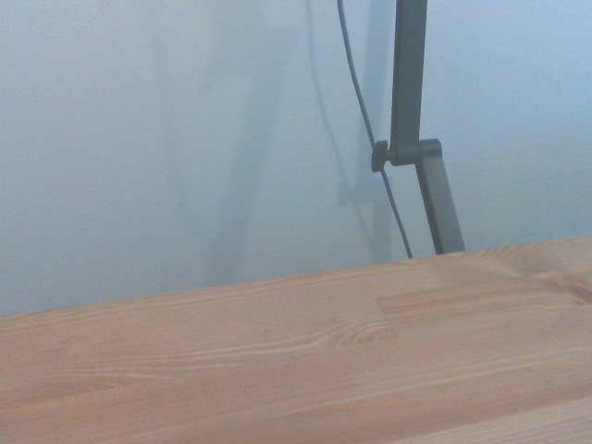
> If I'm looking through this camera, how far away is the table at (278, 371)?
389 millimetres
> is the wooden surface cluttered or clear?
the part of it in view is clear, with nothing lying on it.
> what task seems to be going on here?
no clear task in view
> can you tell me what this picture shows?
a bare wooden surface in front of a pale wall, with a dark jointed metal arm and a thin cable behind it.
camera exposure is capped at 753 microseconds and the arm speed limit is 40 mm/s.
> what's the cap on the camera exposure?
753 microseconds
